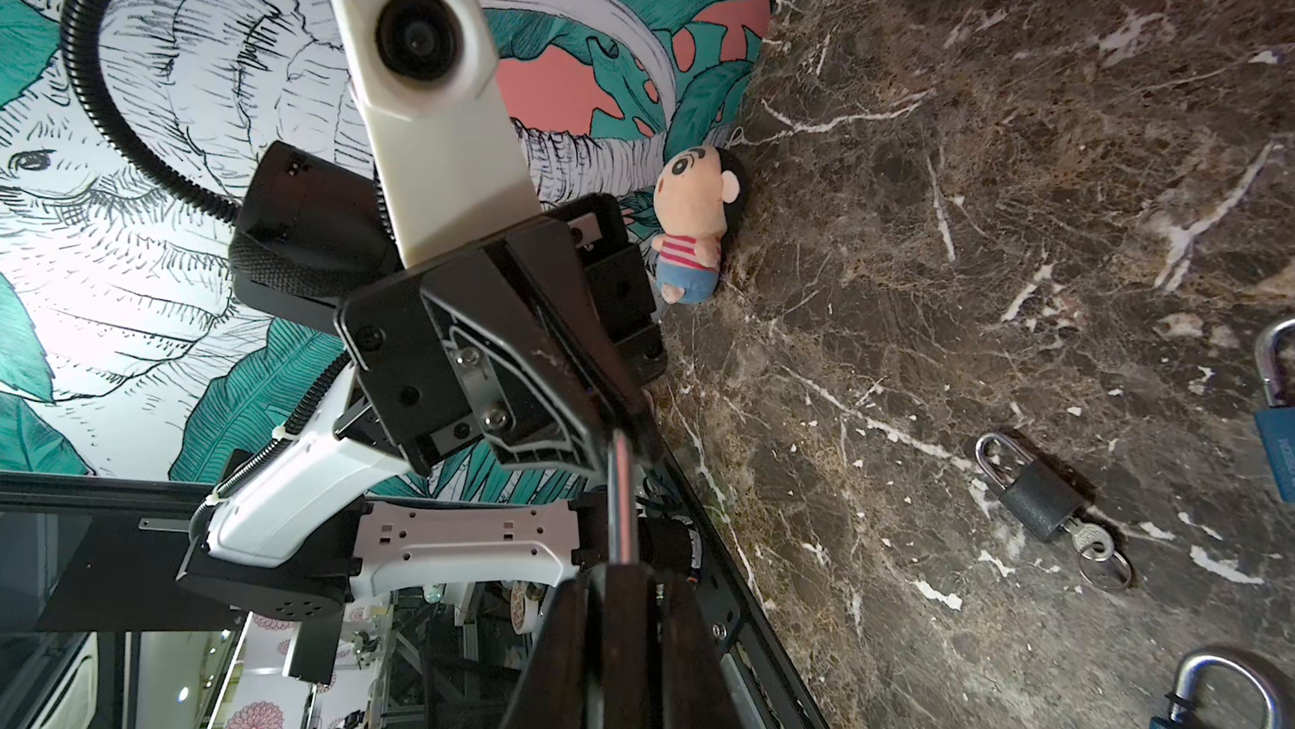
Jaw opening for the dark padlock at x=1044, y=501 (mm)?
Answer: My estimate is 30 millimeters.
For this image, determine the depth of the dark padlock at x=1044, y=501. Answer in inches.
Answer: Somewhere near 10.7 inches.
